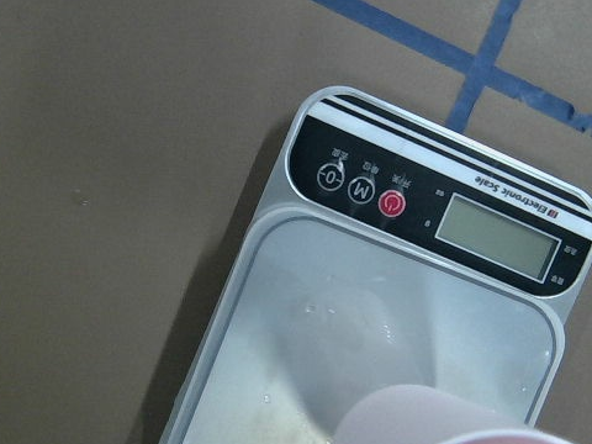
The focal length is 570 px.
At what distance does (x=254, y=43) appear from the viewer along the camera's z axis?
10.17 inches

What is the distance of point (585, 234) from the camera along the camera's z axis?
258mm

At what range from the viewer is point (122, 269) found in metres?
0.26

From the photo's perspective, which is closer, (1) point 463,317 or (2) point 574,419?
(1) point 463,317

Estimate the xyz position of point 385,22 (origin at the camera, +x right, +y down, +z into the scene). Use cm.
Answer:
(4.0, -9.0, 26.2)

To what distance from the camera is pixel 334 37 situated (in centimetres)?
26.1

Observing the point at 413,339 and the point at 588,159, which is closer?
the point at 413,339

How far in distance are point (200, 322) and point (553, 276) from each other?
6.33 inches

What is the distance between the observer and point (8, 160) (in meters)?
0.25

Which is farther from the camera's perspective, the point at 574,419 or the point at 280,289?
the point at 574,419

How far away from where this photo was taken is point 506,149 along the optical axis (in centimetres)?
27.0

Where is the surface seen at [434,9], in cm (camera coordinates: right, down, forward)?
(6.3, -9.7, 26.3)

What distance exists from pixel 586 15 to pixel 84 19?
0.23m

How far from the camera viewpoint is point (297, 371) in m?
0.25

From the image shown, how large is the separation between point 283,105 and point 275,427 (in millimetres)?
143

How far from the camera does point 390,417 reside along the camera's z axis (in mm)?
212

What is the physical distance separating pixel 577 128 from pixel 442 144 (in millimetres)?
73

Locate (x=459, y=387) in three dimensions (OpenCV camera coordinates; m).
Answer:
(0.072, 0.073, 0.249)

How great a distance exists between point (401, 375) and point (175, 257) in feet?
0.37

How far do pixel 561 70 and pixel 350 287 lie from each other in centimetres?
14.3

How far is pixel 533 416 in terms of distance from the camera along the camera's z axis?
25.5 cm
